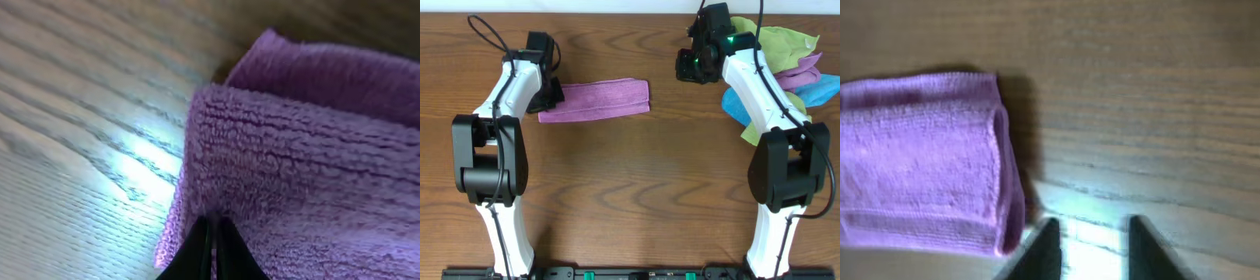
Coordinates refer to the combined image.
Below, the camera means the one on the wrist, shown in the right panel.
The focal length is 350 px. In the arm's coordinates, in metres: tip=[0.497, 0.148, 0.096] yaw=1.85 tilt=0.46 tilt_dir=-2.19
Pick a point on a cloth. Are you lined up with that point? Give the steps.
Cloth: pixel (879, 165)
Spot straight below the gripper: (1146, 164)
Gap right in the picture ≈ -0.187 m
Gap up in the picture ≈ -0.012 m
Picture right, in the arm's axes = (cos(yaw), sin(yaw)) = (cos(1.85), sin(1.85)) = (-0.276, 0.961)
Picture up, in the arm's axes = (-sin(yaw), cos(yaw)) = (-0.961, -0.276)
Move = gap right * picture right + gap up * picture up = -0.187 * (-0.276, 0.961) + (-0.012) * (-0.961, -0.276) = (0.063, -0.176) m
Target = tip + move = (0.497, 0.148) + (0.063, -0.176) = (0.560, -0.028) m
Distance to move = sqrt(0.063^2 + (-0.176)^2) = 0.187 m
Lined up (within 0.02 m)? 0.187 >= 0.02, so no
